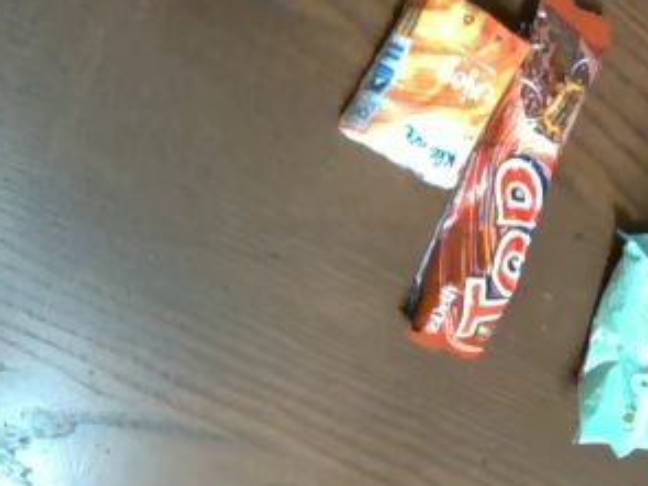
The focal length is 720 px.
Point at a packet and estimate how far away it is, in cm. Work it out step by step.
Position in the image: (468, 271)
Edges: (437, 349), (582, 9)
Size in the image = sqrt((582 - 437)**2 + (349 - 9)**2) = 370 px
True size ~ 16.9 cm
Depth = focal length * true size / size in the image = 720 * 16.9 / 370 = 32.9 cm
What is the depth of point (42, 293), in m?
0.297
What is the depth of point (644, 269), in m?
0.372
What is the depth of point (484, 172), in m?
0.329
